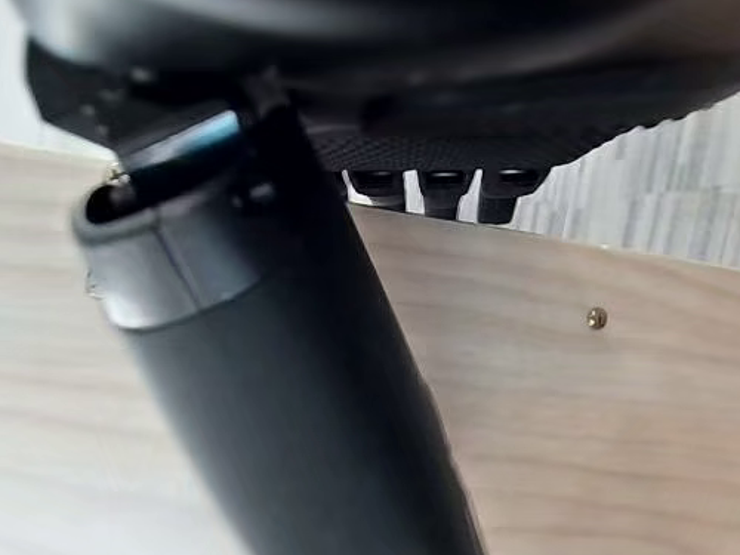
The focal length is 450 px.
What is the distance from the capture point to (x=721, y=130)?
765 millimetres

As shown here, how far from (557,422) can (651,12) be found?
0.110m

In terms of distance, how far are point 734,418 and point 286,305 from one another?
0.500ft

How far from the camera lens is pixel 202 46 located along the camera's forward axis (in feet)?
0.170

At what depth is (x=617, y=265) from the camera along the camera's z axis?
126mm

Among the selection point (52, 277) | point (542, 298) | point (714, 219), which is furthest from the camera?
point (714, 219)

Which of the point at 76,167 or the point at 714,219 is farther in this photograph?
the point at 714,219

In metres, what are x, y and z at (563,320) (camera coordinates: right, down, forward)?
(0.054, 0.012, 0.124)

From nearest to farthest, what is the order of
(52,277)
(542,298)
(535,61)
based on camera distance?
(535,61) < (52,277) < (542,298)

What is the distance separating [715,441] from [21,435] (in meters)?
0.190

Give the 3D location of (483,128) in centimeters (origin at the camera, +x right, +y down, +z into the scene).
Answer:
(1.6, -2.1, 6.3)

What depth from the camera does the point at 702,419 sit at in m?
0.130

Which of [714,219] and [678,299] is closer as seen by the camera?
[678,299]

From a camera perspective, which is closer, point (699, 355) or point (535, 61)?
point (535, 61)

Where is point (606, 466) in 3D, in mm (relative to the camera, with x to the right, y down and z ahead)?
(67, 54, 124)

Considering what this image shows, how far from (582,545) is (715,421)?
0.184ft

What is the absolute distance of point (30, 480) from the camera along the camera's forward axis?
10.9 centimetres

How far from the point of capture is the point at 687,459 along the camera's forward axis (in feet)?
0.423

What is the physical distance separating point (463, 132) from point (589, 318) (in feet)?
0.274

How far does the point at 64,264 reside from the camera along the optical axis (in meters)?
0.102

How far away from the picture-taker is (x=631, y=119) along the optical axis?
0.210 feet

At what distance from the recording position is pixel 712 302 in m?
0.132

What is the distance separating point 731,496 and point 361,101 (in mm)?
166
